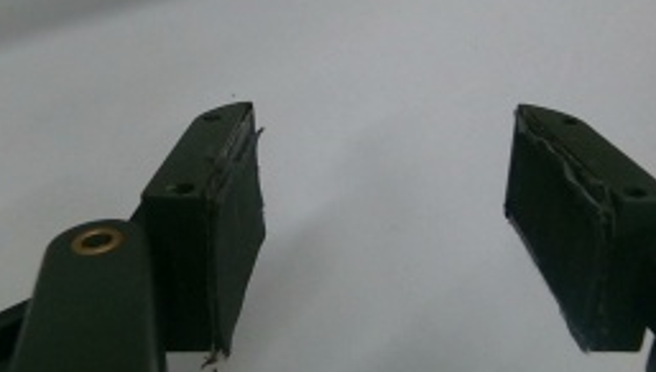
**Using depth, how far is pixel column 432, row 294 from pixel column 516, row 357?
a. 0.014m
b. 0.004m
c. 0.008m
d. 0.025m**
d.

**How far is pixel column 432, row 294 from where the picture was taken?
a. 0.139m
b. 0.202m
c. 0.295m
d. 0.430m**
a.

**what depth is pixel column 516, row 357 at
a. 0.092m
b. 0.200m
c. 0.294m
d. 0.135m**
d.

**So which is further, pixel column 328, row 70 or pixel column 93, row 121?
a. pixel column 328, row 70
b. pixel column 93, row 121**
a.

